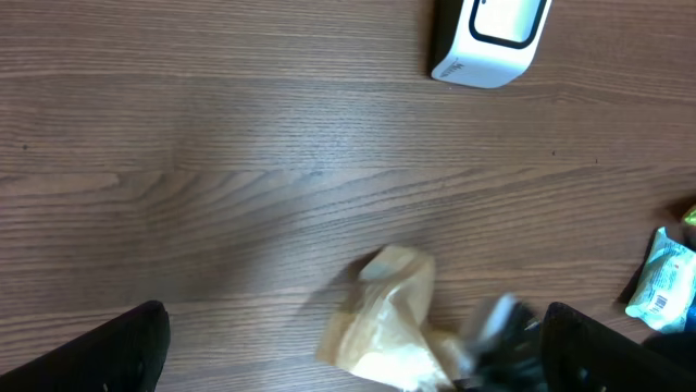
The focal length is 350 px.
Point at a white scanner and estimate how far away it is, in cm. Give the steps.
Position in the image: (486, 28)
Edge pixels: (434, 44), (537, 44)
Size in the image = 537 − 434 = 103 px
Actual size ≈ 9.8 cm
Depth = focal length × actual size / size in the image = 350 × 9.8 / 103 = 33.3 cm
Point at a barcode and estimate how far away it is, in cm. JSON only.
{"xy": [660, 301], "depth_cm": 43.5}
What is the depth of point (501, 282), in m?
0.422
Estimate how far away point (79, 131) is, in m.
0.310
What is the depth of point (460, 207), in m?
0.402
